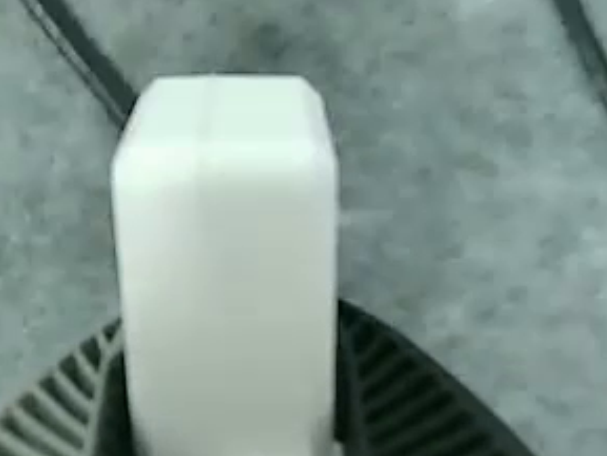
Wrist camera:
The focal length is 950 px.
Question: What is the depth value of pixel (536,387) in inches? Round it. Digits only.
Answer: 6

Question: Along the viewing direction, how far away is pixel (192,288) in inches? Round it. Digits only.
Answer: 4

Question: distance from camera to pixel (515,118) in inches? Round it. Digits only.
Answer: 6

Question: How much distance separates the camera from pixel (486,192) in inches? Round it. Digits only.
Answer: 6

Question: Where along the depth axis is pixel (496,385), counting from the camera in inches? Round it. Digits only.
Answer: 6

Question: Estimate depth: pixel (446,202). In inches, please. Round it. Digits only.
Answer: 6

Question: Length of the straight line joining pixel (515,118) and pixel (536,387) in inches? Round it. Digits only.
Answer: 2

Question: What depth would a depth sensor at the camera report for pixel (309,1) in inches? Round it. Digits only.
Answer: 6

